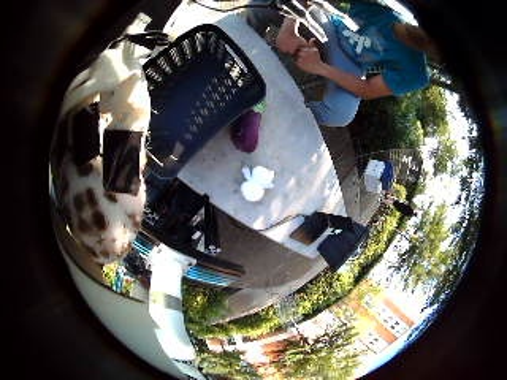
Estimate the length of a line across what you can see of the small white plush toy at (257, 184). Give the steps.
Actual size ~ 12.2 cm
Opposite edges: (257, 167), (257, 200)
Apparent size = 200 - 167 = 33 px
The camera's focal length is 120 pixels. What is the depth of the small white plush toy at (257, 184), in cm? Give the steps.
Depth = focal length * actual size / apparent size = 120 * 12.2 / 33 = 44.4 cm
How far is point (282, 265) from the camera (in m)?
1.817
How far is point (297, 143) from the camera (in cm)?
51.1
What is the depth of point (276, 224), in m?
0.631
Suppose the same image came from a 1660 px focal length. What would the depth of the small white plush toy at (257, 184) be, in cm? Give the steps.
Depth = focal length * actual size / apparent size = 1660 * 12.2 / 33 = 613.7 cm
